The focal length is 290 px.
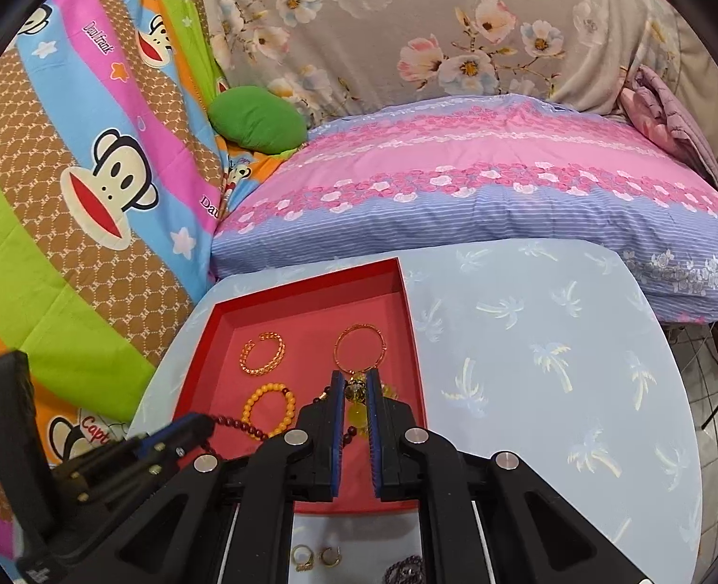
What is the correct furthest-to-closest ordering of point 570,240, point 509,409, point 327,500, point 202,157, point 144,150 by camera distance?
point 202,157
point 144,150
point 570,240
point 509,409
point 327,500

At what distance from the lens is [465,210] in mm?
385

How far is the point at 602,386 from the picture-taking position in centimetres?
18.1

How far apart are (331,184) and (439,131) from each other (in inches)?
14.43

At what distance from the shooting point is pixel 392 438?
77mm

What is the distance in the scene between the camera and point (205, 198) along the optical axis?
549 mm

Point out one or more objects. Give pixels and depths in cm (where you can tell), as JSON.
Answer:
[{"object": "dark purple bead strand", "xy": [401, 579]}, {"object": "chunky translucent yellow bead bracelet", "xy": [357, 416]}, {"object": "small gold rings", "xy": [304, 567]}, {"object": "pale blue palm-print tablecloth", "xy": [543, 369], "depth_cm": 21.6}]

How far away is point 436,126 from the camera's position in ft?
2.35

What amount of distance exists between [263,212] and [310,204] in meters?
0.11

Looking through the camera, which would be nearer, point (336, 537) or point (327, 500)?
point (327, 500)

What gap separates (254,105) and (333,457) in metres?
0.99

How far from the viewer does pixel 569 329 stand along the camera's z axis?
9.18 inches

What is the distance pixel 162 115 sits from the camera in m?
0.46

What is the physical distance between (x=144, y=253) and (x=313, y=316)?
0.31 metres

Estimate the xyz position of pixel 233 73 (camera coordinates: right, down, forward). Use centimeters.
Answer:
(-44.0, -78.8, 75.4)

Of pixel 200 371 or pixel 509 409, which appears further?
pixel 200 371

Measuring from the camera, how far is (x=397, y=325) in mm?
304

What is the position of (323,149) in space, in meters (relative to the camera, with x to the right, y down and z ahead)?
(-0.104, -0.425, 0.794)
